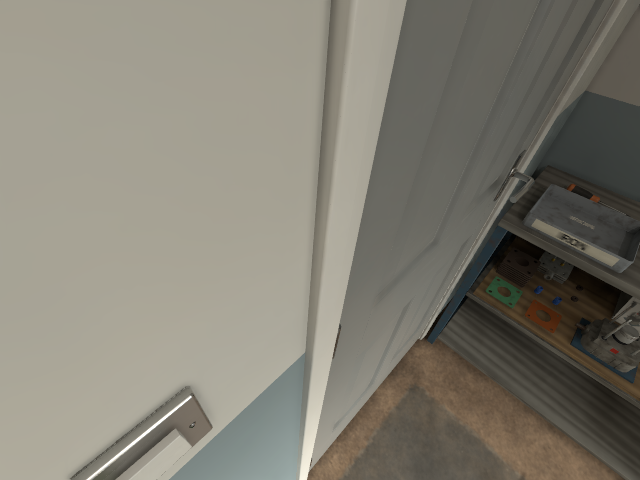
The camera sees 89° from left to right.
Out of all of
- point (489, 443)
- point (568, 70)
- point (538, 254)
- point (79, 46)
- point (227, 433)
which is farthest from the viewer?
point (538, 254)

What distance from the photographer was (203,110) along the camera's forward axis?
0.134m

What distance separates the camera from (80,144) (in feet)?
0.356

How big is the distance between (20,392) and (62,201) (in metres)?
0.093

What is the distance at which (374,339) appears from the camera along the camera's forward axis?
77.3 cm

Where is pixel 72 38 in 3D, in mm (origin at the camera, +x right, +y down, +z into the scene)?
(-70, -57, 93)

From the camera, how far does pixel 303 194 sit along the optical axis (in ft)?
0.718

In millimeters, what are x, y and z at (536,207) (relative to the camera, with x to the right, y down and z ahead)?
(727, -109, 1102)

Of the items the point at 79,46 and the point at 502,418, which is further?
the point at 502,418

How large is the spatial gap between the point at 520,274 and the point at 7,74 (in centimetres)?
150.8

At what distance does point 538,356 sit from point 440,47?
1.714 metres

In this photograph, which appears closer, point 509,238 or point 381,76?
point 381,76

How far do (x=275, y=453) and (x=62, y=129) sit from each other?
0.652 metres

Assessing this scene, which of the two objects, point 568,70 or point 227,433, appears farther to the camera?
point 568,70

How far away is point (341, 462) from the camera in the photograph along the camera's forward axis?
1.259m

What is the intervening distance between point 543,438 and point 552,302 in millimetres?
591

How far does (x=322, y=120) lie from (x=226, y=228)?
8.4 centimetres

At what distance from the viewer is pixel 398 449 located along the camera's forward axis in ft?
4.267

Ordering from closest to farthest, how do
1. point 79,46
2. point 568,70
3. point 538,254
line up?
1. point 79,46
2. point 568,70
3. point 538,254

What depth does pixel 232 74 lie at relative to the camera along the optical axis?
0.442ft

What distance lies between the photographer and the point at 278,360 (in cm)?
35.2

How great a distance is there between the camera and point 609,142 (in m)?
1.153

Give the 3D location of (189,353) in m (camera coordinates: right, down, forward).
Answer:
(-0.088, 0.076, 0.221)
